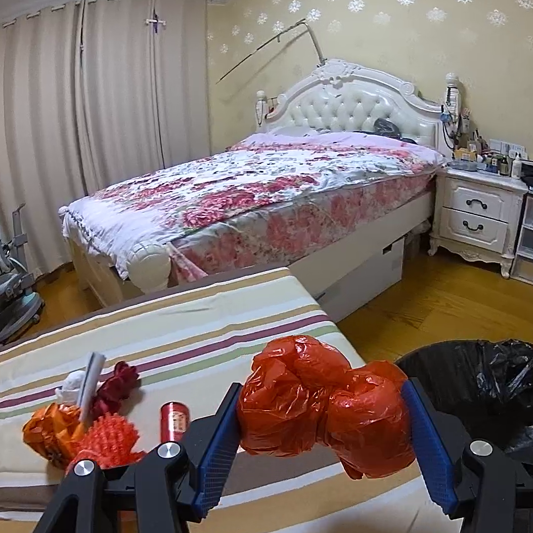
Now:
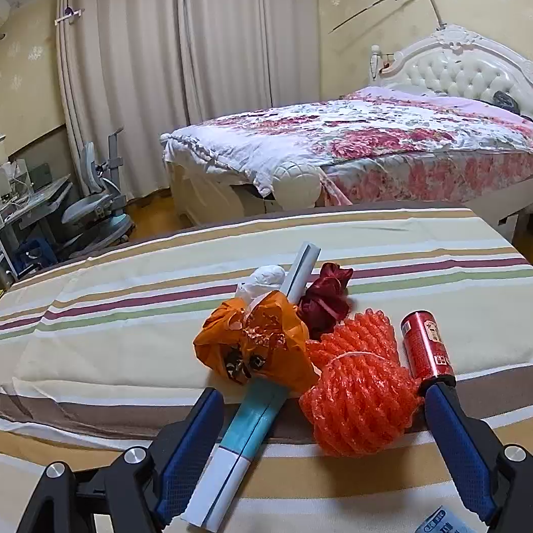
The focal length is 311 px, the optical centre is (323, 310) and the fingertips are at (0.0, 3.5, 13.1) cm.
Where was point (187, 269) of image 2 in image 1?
[45, 370]
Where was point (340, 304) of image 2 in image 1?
[129, 398]
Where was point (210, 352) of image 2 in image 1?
[36, 447]
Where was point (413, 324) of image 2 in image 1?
[164, 415]
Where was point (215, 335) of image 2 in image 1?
[29, 436]
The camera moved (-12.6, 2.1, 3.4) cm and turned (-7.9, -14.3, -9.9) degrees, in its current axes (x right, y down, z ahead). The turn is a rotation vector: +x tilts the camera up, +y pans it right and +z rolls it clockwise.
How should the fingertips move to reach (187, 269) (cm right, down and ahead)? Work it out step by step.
Match in image 1: (45, 370)
Lens distortion: too large to triangulate
Depth ~ 29.2 cm
Right of the camera ~ -13.8 cm
Down from the camera ~ -4.2 cm
Offset = (right, down, depth) - fingertips = (-13.8, -4.2, 29.2) - (0.0, 3.5, 13.1) = (-13.8, -7.7, 16.1) cm
Between the fingers? no
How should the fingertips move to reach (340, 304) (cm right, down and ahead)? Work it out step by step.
Match in image 1: (129, 398)
Lens distortion: too large to triangulate
Depth ~ 19.8 cm
Right of the camera = (x - centre x) * depth / focal length = (340 - 323) * 19.8 / 311 = 1.1 cm
Down from the camera = (y - centre y) * depth / focal length = (304 - 310) * 19.8 / 311 = -0.4 cm
Offset = (right, down, depth) - fingertips = (1.1, -0.4, 19.8) - (0.0, 3.5, 13.1) = (1.1, -3.9, 6.7) cm
Between the fingers? no
